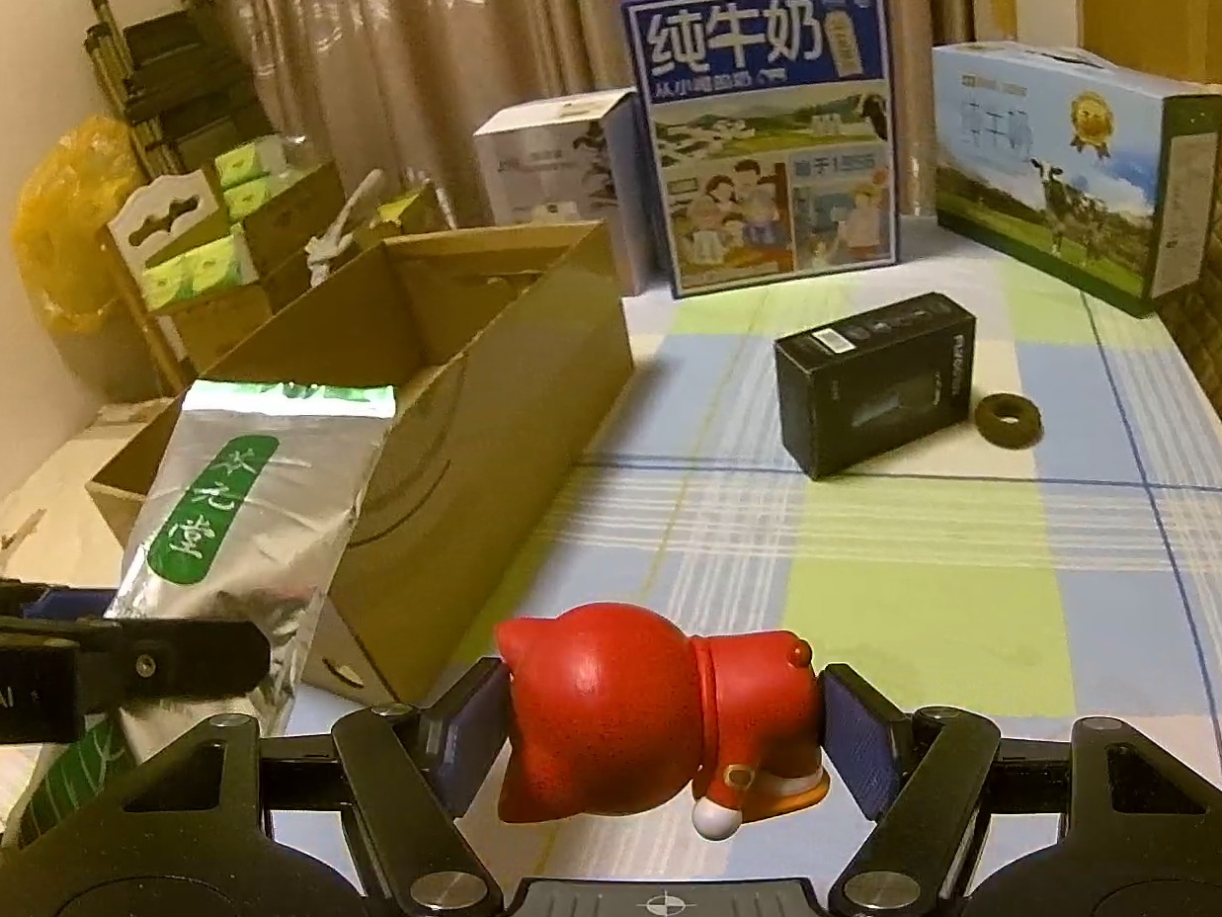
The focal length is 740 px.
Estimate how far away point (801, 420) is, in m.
0.438
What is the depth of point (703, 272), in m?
0.656
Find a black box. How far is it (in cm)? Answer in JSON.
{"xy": [865, 384], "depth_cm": 42.2}
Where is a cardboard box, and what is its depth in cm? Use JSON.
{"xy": [1080, 166], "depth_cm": 52.4}
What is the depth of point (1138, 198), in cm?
48.3
